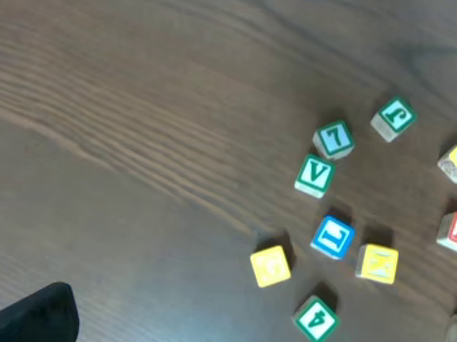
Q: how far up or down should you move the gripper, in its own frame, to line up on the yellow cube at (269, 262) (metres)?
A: 0.180 down
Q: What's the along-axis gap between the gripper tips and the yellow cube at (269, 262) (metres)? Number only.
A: 0.230
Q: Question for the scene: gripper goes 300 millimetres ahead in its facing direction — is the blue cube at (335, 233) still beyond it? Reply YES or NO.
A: NO.
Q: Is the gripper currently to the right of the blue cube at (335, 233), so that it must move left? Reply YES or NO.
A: NO.
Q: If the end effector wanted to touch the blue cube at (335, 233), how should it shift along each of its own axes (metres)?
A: 0.054 right, 0.161 down and 0.248 forward
